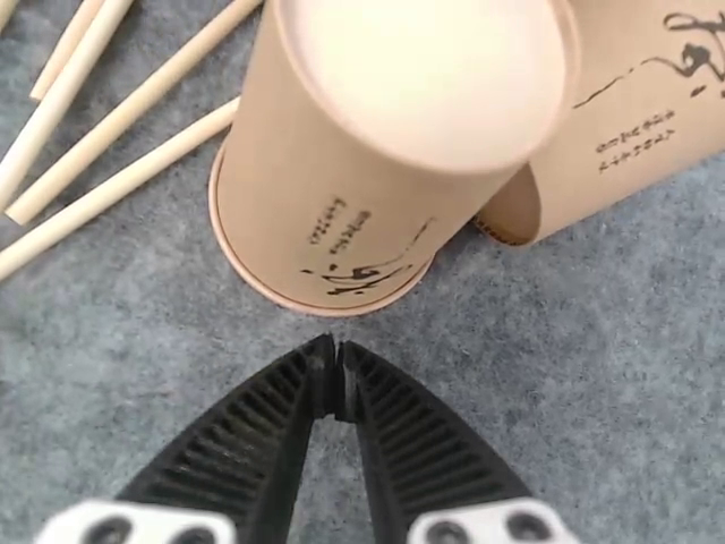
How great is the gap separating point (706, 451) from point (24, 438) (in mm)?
213

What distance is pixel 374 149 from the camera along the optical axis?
8.0 centimetres

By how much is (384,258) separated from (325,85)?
0.048m

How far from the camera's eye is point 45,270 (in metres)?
0.137

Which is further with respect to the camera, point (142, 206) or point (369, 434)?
point (142, 206)

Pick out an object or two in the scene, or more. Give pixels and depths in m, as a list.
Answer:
- paper cup [341, 193]: 0.093 m

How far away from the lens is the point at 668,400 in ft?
0.595

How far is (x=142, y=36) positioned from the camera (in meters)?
0.159

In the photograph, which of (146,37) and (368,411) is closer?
(368,411)

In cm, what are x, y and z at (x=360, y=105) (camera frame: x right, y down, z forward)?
(-0.2, -2.6, 8.0)

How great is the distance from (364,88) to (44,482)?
4.86 inches

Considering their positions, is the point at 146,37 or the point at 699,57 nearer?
the point at 699,57

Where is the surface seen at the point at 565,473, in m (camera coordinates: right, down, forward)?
(0.062, 0.065, 0.165)

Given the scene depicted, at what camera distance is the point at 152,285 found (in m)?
0.143

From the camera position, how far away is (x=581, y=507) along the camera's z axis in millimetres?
164

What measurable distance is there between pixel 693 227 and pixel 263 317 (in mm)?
168

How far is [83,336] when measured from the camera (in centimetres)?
13.6

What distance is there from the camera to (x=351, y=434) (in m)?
0.149
